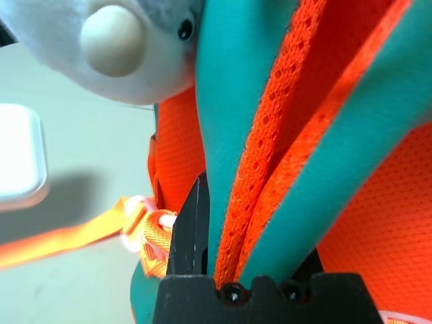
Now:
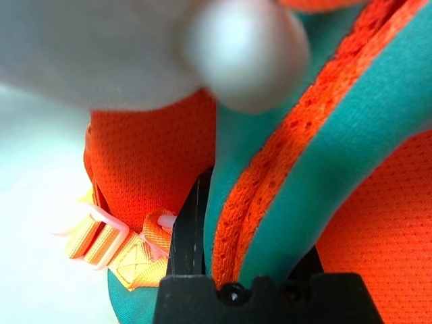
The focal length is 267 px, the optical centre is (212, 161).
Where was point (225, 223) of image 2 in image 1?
moved
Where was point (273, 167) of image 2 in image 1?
moved
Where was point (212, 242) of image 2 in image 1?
moved
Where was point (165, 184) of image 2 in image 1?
out of view
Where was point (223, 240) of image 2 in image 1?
moved
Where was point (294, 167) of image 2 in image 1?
moved
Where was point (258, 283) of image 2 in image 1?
on the gripper
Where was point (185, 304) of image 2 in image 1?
on the gripper
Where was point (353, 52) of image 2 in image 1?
moved
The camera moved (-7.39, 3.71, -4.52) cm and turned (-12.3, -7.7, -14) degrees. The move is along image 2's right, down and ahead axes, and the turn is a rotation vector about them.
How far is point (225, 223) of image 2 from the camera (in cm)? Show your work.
Match in image 1: it moved, so can't triangulate
Depth ≈ 7.2 cm
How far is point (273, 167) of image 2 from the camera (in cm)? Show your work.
Match in image 1: it moved, so can't triangulate
Depth ≈ 6.3 cm
